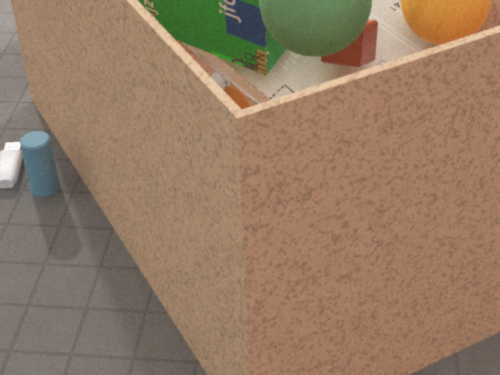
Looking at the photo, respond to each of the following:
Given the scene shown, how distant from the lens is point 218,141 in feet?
1.313

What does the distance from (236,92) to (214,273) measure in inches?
9.32

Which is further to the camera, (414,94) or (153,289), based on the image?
(153,289)

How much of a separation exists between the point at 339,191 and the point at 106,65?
0.175 metres

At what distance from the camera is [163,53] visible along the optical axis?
1.406ft

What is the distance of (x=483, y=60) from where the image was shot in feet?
1.387

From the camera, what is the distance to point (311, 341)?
48.0 centimetres

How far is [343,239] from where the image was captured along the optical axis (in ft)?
1.464

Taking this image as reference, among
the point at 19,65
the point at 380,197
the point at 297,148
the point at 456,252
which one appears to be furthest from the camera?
the point at 19,65

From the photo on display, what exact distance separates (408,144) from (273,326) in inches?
4.40

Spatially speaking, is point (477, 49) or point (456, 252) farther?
point (456, 252)

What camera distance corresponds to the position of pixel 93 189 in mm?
677

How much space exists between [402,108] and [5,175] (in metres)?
0.376

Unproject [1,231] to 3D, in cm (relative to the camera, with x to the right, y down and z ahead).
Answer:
(-17.6, 3.1, 65.7)

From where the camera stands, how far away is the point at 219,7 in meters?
0.593

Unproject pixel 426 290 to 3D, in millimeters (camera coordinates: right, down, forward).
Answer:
(96, 56, 505)

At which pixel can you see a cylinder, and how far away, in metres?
(40,163), 0.666 metres

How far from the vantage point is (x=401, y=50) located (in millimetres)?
639
